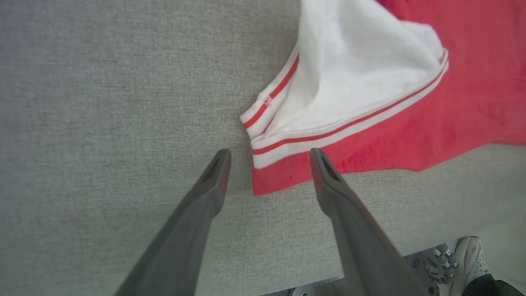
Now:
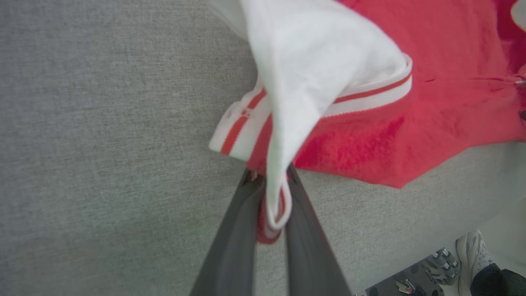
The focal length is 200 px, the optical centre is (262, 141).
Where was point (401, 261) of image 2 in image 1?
[421, 240]
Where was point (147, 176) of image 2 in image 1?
[222, 121]
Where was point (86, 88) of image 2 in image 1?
[180, 32]
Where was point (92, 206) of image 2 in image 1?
[173, 140]
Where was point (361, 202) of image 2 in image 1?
[397, 178]
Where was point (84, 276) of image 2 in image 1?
[156, 202]
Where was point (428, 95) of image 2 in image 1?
[472, 88]
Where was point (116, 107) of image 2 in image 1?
[204, 54]
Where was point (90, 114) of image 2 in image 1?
[181, 57]
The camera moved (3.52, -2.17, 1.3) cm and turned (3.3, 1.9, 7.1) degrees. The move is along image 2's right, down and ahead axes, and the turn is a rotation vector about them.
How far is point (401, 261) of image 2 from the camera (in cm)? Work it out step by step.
Same point in image 1: (421, 240)
Lens distortion: too large to triangulate
Depth by eye ≈ 18.1 cm
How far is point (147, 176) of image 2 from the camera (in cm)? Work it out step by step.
Same point in image 1: (222, 121)
Lens distortion: small
Without the rotation = (222, 121) rotated by (-3.3, -1.9, -7.1) degrees = (214, 138)
Disparity in x = 214 − 147 = 67 px
Pixels from centre = 214 − 262 = -48 px
Depth = (focal length × move right − pixels from centre × move ahead) / disparity = (200 × 3.52 − (-48) × 1.3) / 67 = (704 − (-62.4)) / 67 = 766.4 / 67 = 11.4 cm
